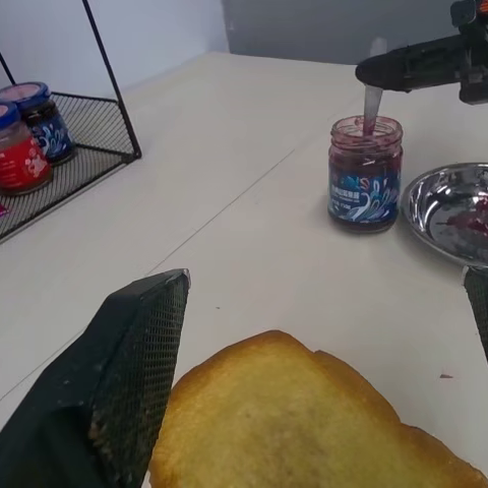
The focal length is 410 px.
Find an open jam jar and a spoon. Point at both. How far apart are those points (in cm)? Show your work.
Open jam jar: at (365, 173), depth: about 28.4 cm
Spoon: at (371, 103), depth: about 27.9 cm
Difference in the image plane: about 4.8 cm
Depth difference = 28.4 - 27.9 = 0.5 cm
Total distance = sqrt(difference in the image plane^2 + depth difference^2) = sqrt(4.8^2 + 0.5^2) = 4.8 cm
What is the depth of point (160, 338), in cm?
8.0
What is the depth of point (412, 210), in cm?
31.5
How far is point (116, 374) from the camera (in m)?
0.061
